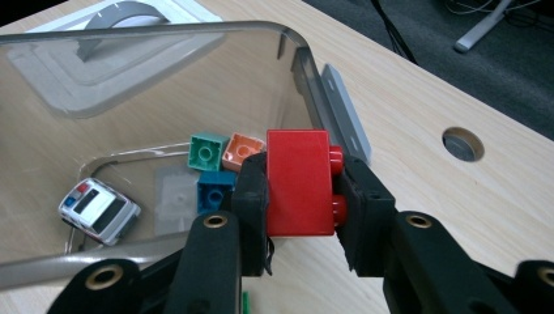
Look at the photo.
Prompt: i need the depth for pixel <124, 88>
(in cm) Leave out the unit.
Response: 32.4

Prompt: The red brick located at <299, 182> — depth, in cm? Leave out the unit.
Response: 8.8

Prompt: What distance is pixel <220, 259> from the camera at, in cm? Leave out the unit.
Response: 5.6

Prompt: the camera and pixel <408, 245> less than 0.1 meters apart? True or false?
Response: true

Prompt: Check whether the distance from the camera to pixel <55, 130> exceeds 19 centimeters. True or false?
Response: true

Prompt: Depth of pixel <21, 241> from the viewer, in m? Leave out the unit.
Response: 0.246

